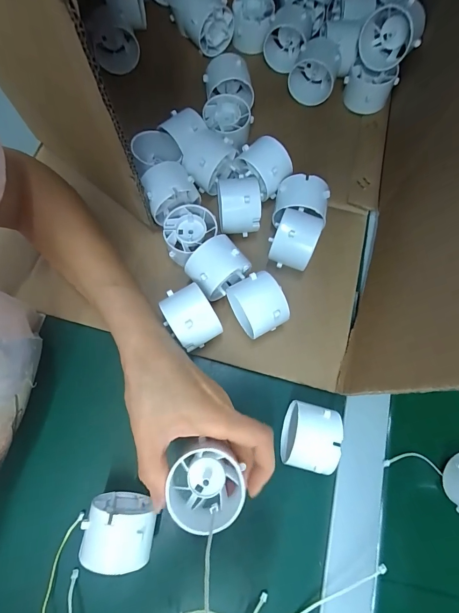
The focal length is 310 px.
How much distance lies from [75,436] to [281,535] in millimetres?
198

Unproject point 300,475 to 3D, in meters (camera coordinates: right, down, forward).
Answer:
(0.065, 0.152, 0.285)

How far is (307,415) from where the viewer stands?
0.246 meters

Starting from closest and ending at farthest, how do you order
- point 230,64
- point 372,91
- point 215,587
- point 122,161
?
point 122,161, point 215,587, point 230,64, point 372,91

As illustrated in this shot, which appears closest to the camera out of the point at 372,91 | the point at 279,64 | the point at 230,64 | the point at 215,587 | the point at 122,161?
the point at 122,161

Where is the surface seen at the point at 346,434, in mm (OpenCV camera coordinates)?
(106, 115, 285)

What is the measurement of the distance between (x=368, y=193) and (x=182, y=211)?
0.639 ft

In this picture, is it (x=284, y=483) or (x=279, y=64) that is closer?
(x=284, y=483)

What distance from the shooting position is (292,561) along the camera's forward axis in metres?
0.260

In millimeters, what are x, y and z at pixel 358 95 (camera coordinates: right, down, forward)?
(139, -227, 339)

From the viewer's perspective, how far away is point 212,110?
0.320 meters

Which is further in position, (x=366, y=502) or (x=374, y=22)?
(x=374, y=22)

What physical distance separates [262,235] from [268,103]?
17.5 centimetres

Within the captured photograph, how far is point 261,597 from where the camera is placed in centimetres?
24.6

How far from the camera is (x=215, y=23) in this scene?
341 millimetres

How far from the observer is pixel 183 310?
0.249m

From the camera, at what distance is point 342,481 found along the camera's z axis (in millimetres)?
276

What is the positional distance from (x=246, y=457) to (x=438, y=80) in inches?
16.04

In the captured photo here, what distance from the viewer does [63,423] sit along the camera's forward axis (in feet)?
0.925

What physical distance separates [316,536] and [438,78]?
453 mm

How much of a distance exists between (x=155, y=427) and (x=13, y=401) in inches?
4.03

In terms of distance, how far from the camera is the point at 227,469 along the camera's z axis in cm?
22.5
